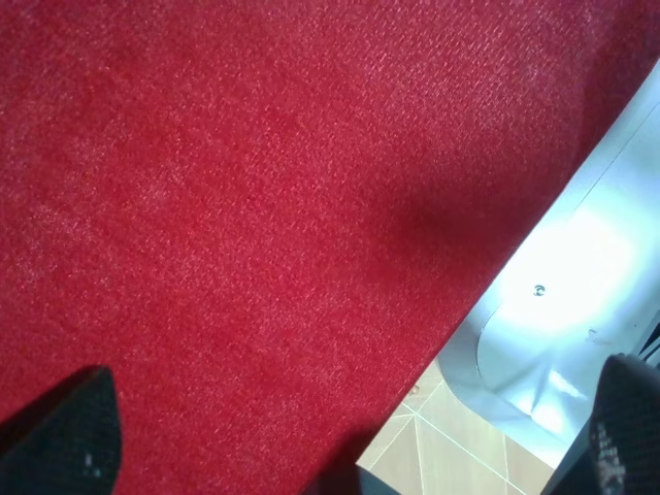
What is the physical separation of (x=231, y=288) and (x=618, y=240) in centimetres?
29.7

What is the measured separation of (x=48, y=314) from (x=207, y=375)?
0.08 metres

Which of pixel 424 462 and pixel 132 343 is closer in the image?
pixel 132 343

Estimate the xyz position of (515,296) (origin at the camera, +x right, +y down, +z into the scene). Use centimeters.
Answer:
(14.5, 4.2, 49.3)

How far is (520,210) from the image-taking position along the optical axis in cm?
29.8

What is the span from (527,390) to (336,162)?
0.34 m

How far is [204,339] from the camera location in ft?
1.00

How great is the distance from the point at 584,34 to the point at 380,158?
0.10m

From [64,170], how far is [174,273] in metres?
0.07

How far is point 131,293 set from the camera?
299mm

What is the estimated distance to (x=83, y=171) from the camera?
29.0cm

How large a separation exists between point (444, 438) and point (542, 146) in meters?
0.95

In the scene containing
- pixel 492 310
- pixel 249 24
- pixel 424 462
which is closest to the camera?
pixel 249 24

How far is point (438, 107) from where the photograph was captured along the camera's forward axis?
11.47 inches

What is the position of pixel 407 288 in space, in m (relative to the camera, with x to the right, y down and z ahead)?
(0.038, 0.022, 0.305)

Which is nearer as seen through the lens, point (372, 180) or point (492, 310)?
point (372, 180)

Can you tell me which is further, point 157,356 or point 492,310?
point 492,310

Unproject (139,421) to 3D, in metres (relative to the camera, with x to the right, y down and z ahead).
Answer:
(-0.093, 0.087, 0.310)

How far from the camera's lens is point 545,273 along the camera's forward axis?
479 mm

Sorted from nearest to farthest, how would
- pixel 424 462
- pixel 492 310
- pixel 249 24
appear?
pixel 249 24 < pixel 492 310 < pixel 424 462

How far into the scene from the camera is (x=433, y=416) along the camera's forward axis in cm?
113.6

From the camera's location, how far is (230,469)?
1.037ft

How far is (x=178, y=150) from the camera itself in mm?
290
